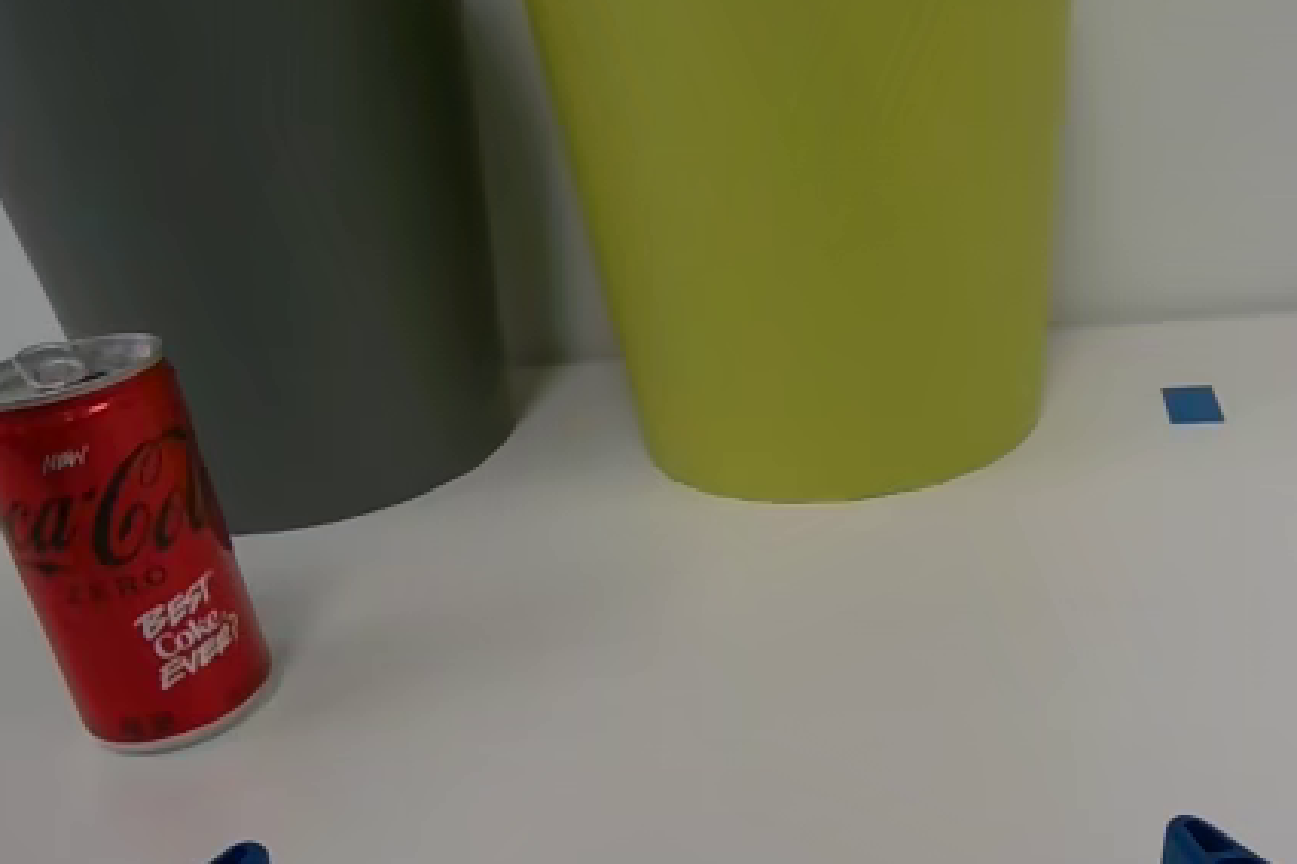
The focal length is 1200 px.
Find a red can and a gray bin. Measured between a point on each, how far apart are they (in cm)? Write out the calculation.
Red can: pixel (129, 548), depth ≈ 30.1 cm
Gray bin: pixel (267, 154), depth ≈ 39.2 cm
Gap across the image ≈ 12.7 cm
Depth gap = 39.2 − 30.1 = 9.1 cm
Straight-line distance = √(gap across the image² + depth gap²) = √(12.7² + 9.1²) = 15.6 cm
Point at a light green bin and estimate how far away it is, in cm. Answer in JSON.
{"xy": [819, 93], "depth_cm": 34.7}
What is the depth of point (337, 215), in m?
0.411
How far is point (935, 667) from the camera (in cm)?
31.7
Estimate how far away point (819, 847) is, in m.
0.261
